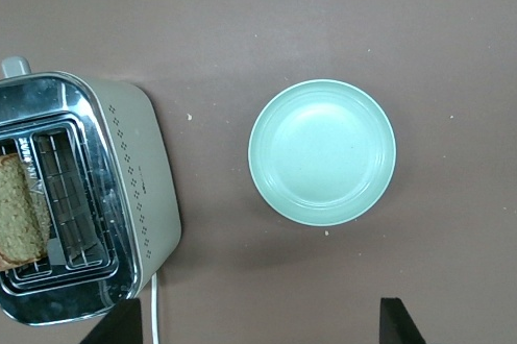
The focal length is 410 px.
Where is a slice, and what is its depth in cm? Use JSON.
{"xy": [7, 224], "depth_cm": 36.8}
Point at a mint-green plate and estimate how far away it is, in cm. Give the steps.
Location: (322, 141)
Edges: (270, 204), (373, 101)
Apparent span = sqrt((373 - 270)**2 + (204 - 101)**2) = 146 px
Physical span ~ 19.7 cm
Depth = focal length * physical span / apparent span = 410 * 19.7 / 146 = 55.3 cm
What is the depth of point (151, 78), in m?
0.56
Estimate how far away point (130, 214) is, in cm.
40.0
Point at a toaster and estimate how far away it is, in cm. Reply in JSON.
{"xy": [83, 136], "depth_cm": 38.1}
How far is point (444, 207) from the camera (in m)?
0.58
